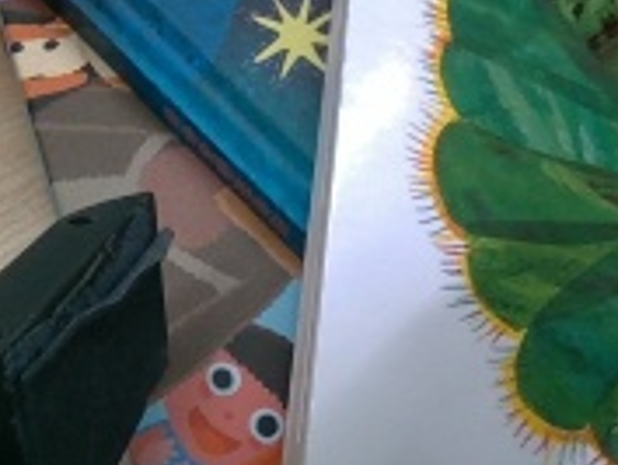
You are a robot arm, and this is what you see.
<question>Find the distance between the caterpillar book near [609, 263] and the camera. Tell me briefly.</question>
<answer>113 mm.</answer>
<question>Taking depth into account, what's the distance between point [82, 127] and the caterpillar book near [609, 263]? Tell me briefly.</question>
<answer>Just about 88 mm.</answer>
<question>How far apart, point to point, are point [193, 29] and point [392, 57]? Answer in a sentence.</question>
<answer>They're about 35 mm apart.</answer>
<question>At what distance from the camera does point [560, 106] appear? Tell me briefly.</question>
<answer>122 mm, roughly.</answer>
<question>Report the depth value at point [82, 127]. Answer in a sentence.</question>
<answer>The camera is 129 mm from point [82, 127].</answer>
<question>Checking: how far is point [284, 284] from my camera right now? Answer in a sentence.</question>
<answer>It's 126 mm away.</answer>
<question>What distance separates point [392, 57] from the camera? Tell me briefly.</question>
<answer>119 mm.</answer>
